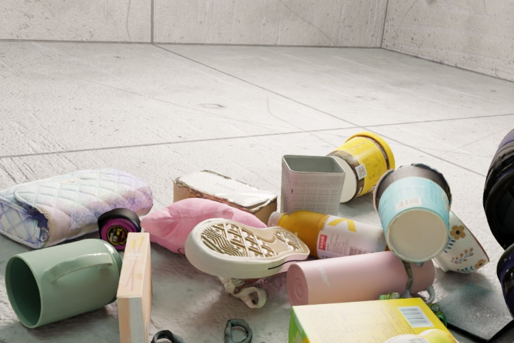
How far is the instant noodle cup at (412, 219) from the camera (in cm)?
83.1
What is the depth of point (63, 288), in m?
0.661
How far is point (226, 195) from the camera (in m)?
0.977
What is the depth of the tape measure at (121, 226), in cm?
88.5
